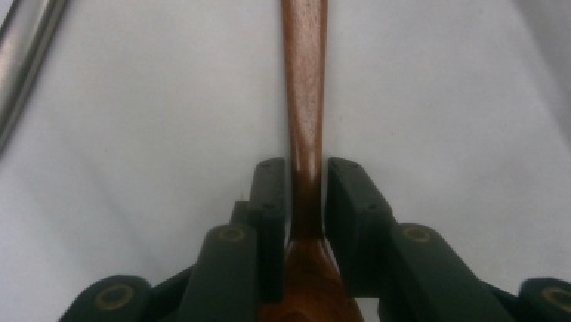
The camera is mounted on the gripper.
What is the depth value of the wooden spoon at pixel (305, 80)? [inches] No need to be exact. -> Its depth is about 3 inches.
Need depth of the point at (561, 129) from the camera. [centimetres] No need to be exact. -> It's about 11 centimetres away.
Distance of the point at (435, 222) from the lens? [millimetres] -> I'd say 113 millimetres.
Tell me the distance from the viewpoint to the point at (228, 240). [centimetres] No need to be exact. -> Roughly 7 centimetres from the viewpoint.
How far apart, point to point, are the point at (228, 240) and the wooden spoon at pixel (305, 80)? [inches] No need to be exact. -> It comes to 2 inches.
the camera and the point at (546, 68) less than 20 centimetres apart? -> yes
